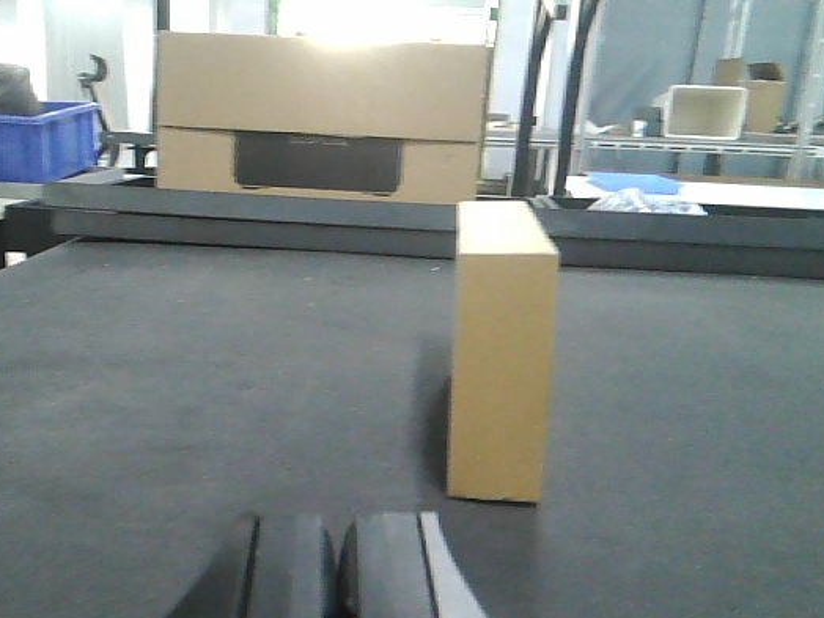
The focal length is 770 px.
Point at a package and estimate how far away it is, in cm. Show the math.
Position in the image: (290, 117)
Edges: (157, 110), (481, 125)
Size in pixels = sqrt((481 - 157)^2 + (125 - 110)^2) = 324 px
Physical size: about 49.7 cm
Distance = focal length * physical size / size in pixels = 770 * 49.7 / 324 = 118.1 cm
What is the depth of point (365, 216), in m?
1.094
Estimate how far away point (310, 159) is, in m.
1.208
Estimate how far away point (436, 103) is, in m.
1.145
